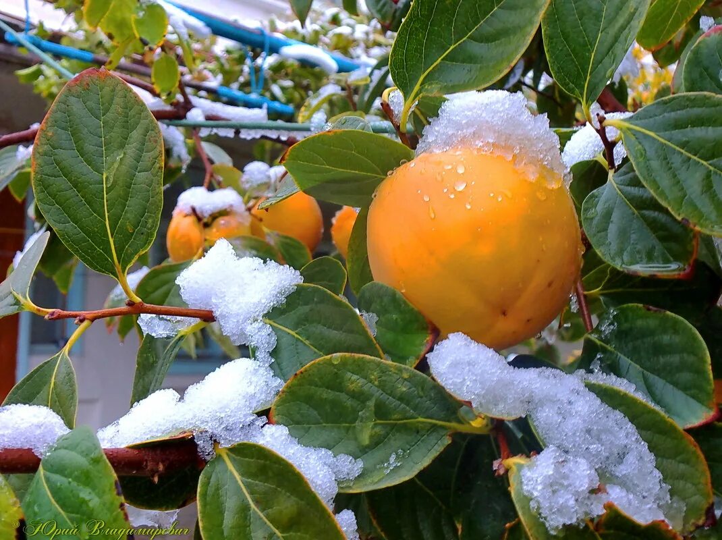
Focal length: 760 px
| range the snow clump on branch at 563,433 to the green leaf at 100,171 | 0.190 metres |
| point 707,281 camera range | 0.315 metres |
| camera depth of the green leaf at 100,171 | 0.283 metres |
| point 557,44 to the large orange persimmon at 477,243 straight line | 0.089 metres |
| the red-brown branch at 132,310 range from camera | 0.288 metres |
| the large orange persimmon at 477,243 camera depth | 0.258 metres |
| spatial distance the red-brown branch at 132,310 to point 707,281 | 0.232 metres |
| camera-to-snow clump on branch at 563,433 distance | 0.253 metres |
